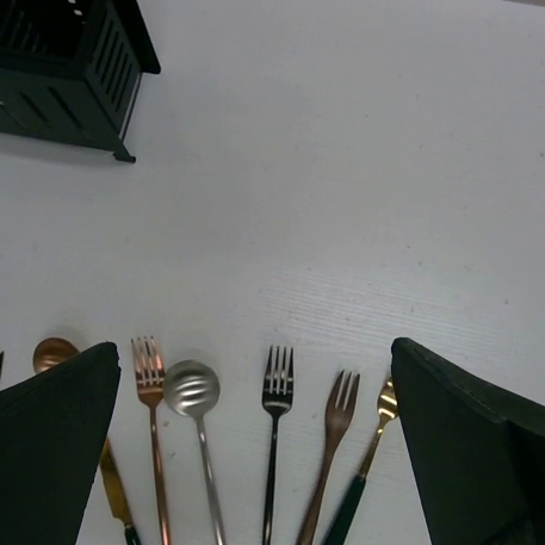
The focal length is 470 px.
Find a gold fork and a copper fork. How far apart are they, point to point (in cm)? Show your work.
Gold fork: pixel (147, 360), depth ≈ 41.5 cm
Copper fork: pixel (341, 404), depth ≈ 40.7 cm
Offset in the image plane ≈ 17.4 cm
Depth offset = 41.5 − 40.7 = 0.8 cm
Distance = √(offset in the image plane² + depth offset²) = √(17.4² + 0.8²) = 17.4 cm
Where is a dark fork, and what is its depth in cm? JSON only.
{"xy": [280, 369], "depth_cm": 41.3}
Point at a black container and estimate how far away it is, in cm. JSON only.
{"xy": [49, 70], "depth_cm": 33.3}
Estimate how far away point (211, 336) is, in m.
0.424
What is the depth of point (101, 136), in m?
0.415
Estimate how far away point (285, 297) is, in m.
0.430
